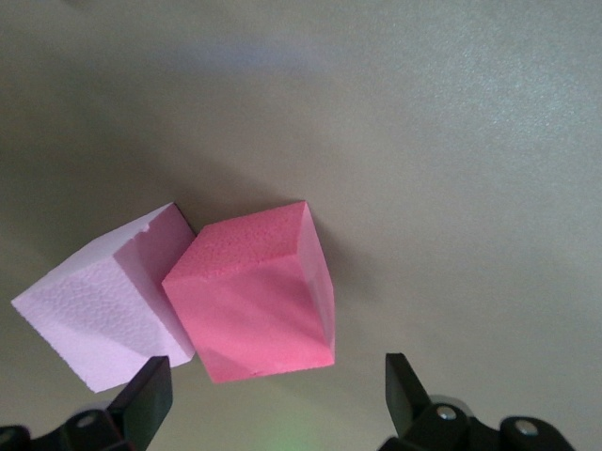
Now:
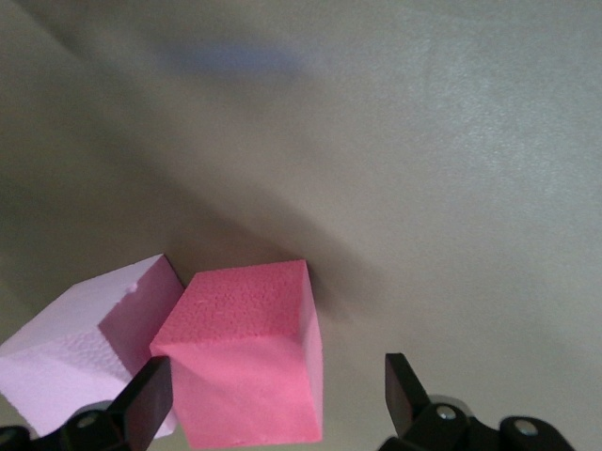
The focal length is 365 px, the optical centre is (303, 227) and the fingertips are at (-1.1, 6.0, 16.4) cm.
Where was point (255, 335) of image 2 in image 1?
[257, 261]
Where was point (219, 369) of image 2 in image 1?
[228, 298]
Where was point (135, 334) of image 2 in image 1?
[150, 268]
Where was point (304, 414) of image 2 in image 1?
[315, 339]
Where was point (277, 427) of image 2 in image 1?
[290, 354]
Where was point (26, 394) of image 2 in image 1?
[56, 327]
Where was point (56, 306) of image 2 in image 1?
[77, 254]
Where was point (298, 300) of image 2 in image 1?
[298, 230]
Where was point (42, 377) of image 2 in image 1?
[68, 309]
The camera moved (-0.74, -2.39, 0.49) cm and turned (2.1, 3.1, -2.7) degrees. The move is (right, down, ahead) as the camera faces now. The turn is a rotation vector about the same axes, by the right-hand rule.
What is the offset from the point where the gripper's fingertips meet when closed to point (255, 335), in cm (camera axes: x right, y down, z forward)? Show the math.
In image 1: (257, 261)
Lens distortion: small
With the camera's turn undone = (257, 261) rotated by (-2.1, -3.1, 2.7) degrees = (235, 272)
Disparity in y = 272 − 335 = -63 px
Pixels from centre = 272 − 227 = 45 px
Depth = (focal length × move down − pixels from centre × move ahead) / disparity = (365 × (-2.39) − 45 × 0.49) / (-63) = (-872.35 − 22.05) / (-63) = -894.4 / (-63) = 14.2 cm
Right of the camera = (x − centre x) × depth / focal length = (255 − 303) × 14.2 / 365 = -1.9 cm
Down from the camera = (y − centre y) × depth / focal length = (335 − 227) × 14.2 / 365 = 4.2 cm
Offset = (right, down, depth) − fingertips = (-1.9, 4.2, 14.2) − (-1.1, 6.0, 16.4) = (-0.8, -1.8, -2.2) cm
Would closing now pinch that exact spot? no
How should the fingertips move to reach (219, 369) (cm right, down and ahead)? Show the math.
In image 1: (228, 298)
Lens distortion: small
With the camera's turn undone = (228, 298) rotated by (-2.1, -3.1, 2.7) degrees = (203, 309)
Disparity in y = 309 − 369 = -60 px
Pixels from centre = 309 − 227 = 82 px
Depth = (focal length × move down − pixels from centre × move ahead) / disparity = (365 × (-2.39) − 82 × 0.49) / (-60) = (-872.35 − 40.18) / (-60) = -912.53 / (-60) = 15.2 cm
Right of the camera = (x − centre x) × depth / focal length = (219 − 303) × 15.2 / 365 = -3.5 cm
Down from the camera = (y − centre y) × depth / focal length = (369 − 227) × 15.2 / 365 = 5.9 cm
Offset = (right, down, depth) − fingertips = (-3.5, 5.9, 15.2) − (-1.1, 6.0, 16.4) = (-2.4, -0.1, -1.2) cm
Would closing now pinch that exact spot? maybe
